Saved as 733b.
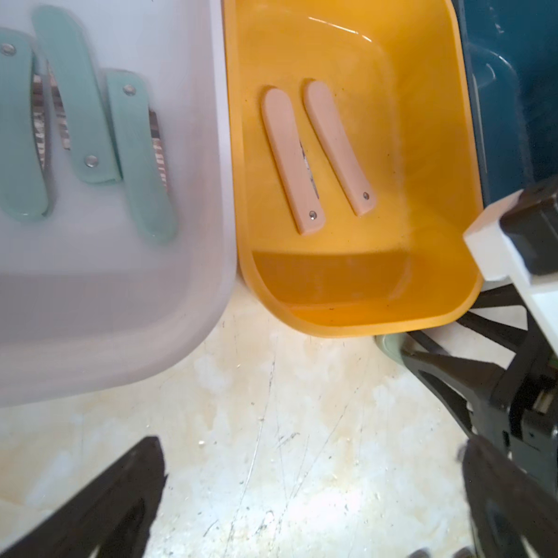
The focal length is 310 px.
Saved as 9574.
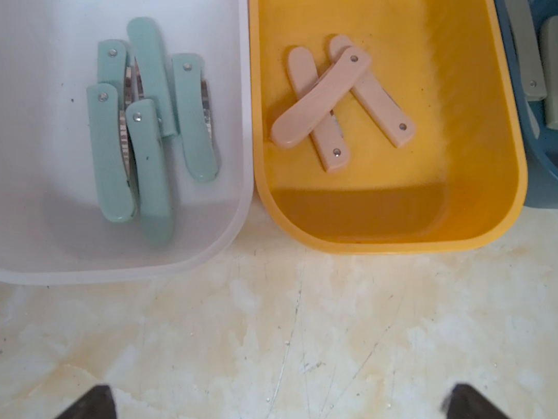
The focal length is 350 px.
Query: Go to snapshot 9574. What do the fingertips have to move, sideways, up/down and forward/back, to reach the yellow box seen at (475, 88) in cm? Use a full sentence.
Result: To bring the fingertips to the yellow box seen at (475, 88), the gripper must move 14.0 centimeters right, 4.8 centimeters up and 18.9 centimeters forward.
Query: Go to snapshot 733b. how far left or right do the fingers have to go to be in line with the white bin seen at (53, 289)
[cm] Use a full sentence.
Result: The lateral shift required before the jaws line up with the white bin seen at (53, 289) is 13.7 centimeters left.
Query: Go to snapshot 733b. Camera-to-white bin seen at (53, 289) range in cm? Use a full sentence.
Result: The depth of the white bin seen at (53, 289) is 16.8 centimeters.
